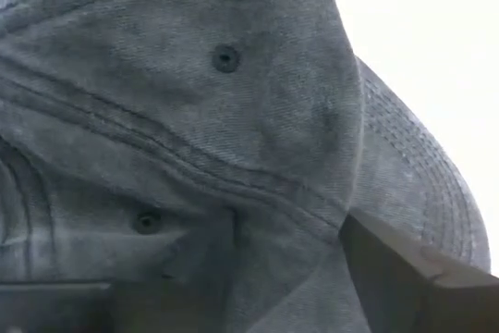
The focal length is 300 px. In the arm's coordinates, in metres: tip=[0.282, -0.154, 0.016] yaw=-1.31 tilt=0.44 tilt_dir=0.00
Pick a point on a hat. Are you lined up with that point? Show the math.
Hat: at (199, 139)
Going straight down, the gripper lands at: (290, 219)
Offset right in the image ≈ -0.031 m
Offset up in the image ≈ 0.026 m
Image right, in the arm's axes = (cos(yaw), sin(yaw)) = (cos(-1.31), sin(-1.31)) = (0.258, -0.966)
Image up, in the arm's axes = (-sin(yaw), cos(yaw)) = (0.966, 0.258)
Move = offset right × image right + offset up × image up = -0.031 × (0.258, -0.966) + 0.026 × (0.966, 0.258) = (0.017, 0.037) m
New position = tip + move = (0.282, -0.154) + (0.017, 0.037) = (0.299, -0.117) m
Length of the move = √(0.017² + 0.037²) = 0.041 m
Lined up (within 0.02 m)? 0.041 ≥ 0.02, so no
